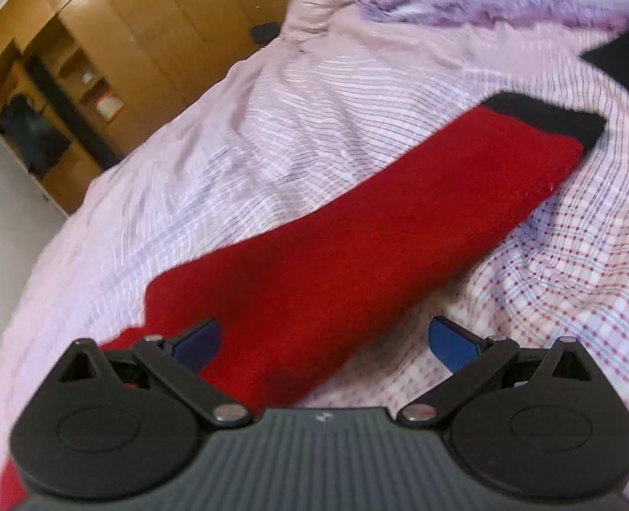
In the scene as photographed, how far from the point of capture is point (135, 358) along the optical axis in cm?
7.7

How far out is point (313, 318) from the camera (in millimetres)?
153

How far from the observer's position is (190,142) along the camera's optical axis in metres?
0.544

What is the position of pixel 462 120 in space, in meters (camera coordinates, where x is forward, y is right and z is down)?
(0.196, 0.104, -0.095)

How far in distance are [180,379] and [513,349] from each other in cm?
8.8

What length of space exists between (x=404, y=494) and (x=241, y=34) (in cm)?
268.6

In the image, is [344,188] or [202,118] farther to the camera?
[202,118]

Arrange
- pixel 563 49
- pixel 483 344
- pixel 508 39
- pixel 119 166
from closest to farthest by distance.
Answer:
1. pixel 483 344
2. pixel 563 49
3. pixel 508 39
4. pixel 119 166

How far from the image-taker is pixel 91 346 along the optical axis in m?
0.073

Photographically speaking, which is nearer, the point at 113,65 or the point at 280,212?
the point at 280,212

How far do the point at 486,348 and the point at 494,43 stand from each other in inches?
14.02

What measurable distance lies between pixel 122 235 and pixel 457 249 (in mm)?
451

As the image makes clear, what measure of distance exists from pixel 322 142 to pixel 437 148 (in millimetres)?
123

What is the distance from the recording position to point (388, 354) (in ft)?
0.475

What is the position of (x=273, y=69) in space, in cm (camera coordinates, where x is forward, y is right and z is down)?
(58.9, -8.7, -38.3)

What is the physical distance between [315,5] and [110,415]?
2.981ft

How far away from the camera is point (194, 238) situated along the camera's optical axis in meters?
0.291

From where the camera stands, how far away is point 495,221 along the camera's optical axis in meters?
0.140

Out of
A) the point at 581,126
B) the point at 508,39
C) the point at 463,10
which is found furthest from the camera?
the point at 463,10

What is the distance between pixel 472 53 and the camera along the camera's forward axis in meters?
0.266

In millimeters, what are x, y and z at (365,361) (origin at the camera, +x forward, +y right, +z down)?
(148, 24, 51)

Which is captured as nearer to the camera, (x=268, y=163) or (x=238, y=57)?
(x=268, y=163)

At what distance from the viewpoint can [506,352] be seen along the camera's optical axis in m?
0.075
